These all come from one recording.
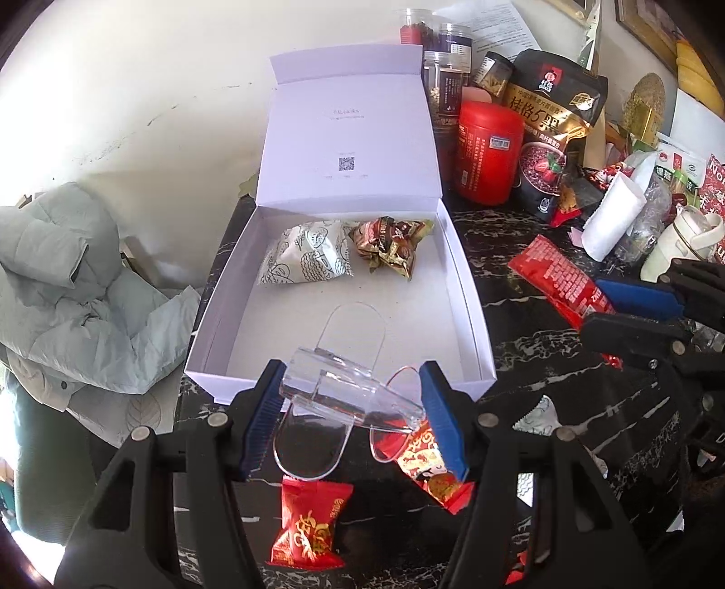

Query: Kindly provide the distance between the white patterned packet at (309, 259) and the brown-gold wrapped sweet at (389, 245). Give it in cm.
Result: roughly 8.2cm
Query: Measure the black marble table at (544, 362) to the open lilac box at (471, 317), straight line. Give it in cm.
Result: roughly 10.1cm
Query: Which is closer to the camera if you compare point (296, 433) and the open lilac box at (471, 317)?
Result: point (296, 433)
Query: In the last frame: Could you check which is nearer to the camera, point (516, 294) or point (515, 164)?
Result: point (516, 294)
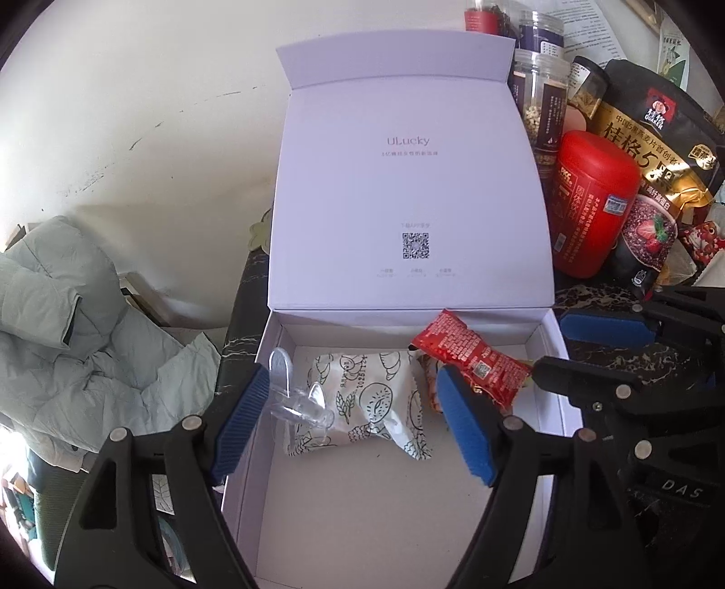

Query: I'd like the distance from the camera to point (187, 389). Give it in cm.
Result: roughly 46.6cm
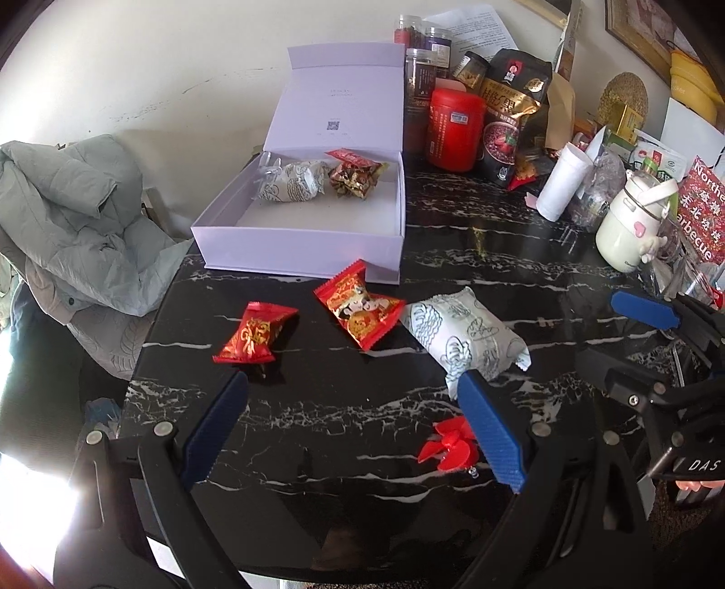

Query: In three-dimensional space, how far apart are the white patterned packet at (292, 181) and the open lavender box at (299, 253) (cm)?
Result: roughly 14.7cm
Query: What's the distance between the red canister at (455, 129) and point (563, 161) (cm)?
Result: roughly 19.3cm
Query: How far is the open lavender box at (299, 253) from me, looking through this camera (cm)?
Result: roughly 26.6cm
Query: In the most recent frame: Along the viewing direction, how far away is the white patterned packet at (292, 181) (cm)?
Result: roughly 35.4cm
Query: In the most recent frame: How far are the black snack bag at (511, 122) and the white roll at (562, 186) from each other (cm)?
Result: roughly 15.0cm
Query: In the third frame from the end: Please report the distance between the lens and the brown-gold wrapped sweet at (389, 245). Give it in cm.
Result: roughly 26.5cm
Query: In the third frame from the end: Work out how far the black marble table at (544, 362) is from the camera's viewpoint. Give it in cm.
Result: roughly 21.7cm
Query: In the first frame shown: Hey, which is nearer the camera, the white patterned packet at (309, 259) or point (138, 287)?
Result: the white patterned packet at (309, 259)
